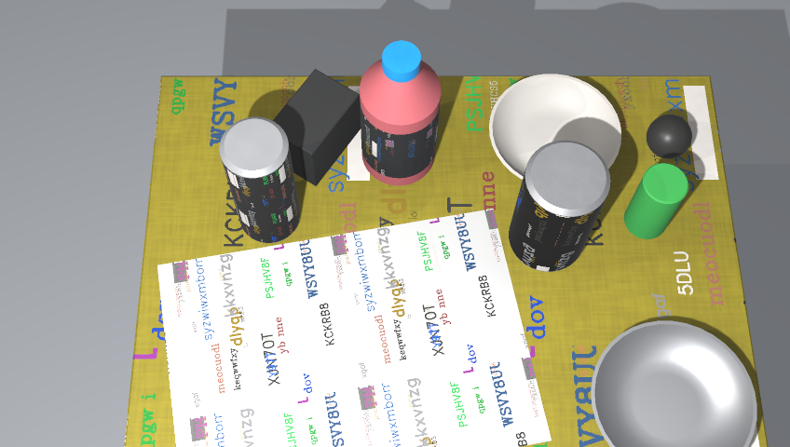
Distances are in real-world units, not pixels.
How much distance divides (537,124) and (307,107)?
0.214 m

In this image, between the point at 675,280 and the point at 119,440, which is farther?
the point at 119,440

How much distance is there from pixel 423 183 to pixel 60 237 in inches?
38.08

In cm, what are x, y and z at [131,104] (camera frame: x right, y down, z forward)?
(-45.9, -20.7, 180.9)

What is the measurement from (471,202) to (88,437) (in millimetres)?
905

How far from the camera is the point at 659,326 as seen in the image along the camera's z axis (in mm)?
852

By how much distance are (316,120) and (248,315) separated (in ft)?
0.574

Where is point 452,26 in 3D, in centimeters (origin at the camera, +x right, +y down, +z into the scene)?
(10.4, -35.8, 188.5)

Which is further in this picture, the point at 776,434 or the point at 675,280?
the point at 776,434

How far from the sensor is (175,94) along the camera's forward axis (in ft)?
3.165

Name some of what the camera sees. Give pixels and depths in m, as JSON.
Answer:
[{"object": "can", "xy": [261, 178], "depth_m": 0.787}]

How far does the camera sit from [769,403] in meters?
1.604

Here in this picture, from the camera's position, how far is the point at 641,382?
2.797 ft

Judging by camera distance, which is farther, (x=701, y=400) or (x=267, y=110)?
(x=267, y=110)

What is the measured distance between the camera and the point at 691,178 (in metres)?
0.935

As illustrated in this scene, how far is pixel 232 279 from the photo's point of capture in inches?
35.00

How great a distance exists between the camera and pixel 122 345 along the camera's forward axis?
1629mm

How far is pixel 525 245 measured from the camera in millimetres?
864
